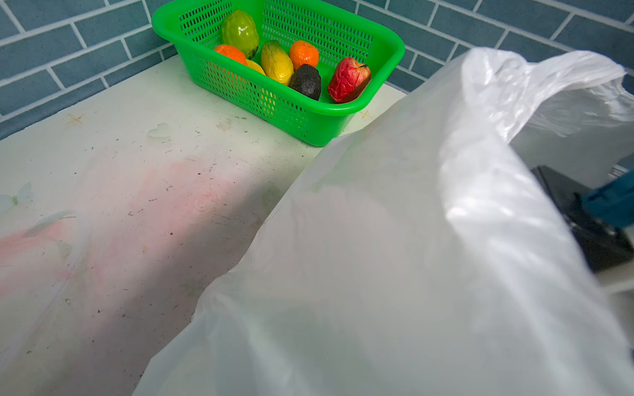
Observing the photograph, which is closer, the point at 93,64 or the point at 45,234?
the point at 45,234

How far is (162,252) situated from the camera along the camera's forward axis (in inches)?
11.17

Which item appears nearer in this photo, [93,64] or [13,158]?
[13,158]

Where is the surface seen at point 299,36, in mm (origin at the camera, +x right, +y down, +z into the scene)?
(-37, -306, 517)

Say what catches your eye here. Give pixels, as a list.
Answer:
- plastic bag (416, 275)

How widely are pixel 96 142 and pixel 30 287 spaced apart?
20.2cm

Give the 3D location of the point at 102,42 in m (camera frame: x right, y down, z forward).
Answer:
(-0.373, -0.253, 0.419)

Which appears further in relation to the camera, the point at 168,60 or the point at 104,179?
the point at 168,60

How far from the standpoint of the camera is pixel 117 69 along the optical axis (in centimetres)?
45.2

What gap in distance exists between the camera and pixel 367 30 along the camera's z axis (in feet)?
1.51

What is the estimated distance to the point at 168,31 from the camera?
360 mm

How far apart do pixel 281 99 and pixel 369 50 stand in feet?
0.74

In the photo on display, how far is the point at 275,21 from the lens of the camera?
523mm

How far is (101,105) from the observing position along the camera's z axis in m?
0.40

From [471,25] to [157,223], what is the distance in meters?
0.59

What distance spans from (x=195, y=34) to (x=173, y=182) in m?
0.28

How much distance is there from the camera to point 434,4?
47.5 centimetres

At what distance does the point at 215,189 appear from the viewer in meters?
0.34
